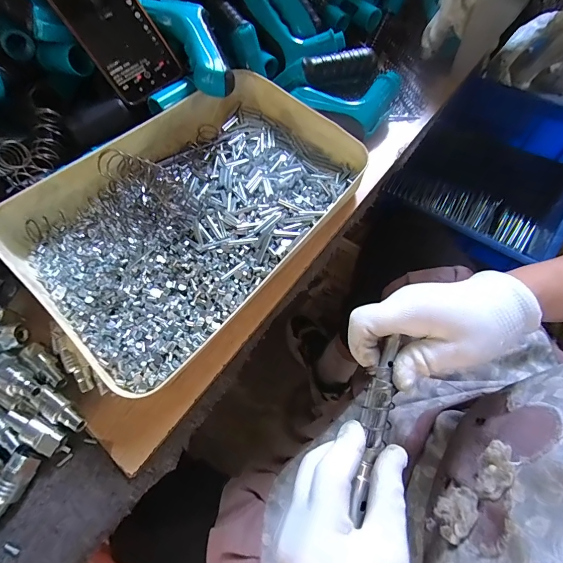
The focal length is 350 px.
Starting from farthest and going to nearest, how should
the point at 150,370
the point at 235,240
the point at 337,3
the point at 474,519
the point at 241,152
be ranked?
1. the point at 337,3
2. the point at 241,152
3. the point at 235,240
4. the point at 150,370
5. the point at 474,519

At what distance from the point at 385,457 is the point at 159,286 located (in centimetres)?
22.4

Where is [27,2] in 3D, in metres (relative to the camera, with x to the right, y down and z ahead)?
(-0.241, -0.265, 0.316)

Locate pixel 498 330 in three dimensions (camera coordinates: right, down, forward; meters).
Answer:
(0.149, 0.033, 0.238)

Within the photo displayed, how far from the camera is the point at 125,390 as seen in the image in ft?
0.907

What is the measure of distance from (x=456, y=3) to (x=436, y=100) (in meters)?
0.107

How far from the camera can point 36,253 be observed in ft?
1.119

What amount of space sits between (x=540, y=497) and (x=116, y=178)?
0.433 m

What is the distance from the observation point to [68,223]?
355 mm

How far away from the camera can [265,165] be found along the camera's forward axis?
1.286 ft

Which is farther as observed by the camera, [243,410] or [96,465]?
[243,410]

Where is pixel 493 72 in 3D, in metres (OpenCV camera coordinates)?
(0.425, -0.421, 0.660)

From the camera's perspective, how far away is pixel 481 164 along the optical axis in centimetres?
75.3

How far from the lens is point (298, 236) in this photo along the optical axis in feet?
1.062

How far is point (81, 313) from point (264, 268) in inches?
6.23

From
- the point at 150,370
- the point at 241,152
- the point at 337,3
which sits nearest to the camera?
the point at 150,370

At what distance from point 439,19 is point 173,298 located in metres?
0.457

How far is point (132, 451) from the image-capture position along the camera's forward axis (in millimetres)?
299

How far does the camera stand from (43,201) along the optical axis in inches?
12.99

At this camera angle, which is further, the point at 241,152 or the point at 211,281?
the point at 241,152

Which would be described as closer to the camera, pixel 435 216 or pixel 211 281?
pixel 211 281

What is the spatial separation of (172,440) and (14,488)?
12.0cm

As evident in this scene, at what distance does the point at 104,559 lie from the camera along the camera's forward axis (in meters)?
0.454
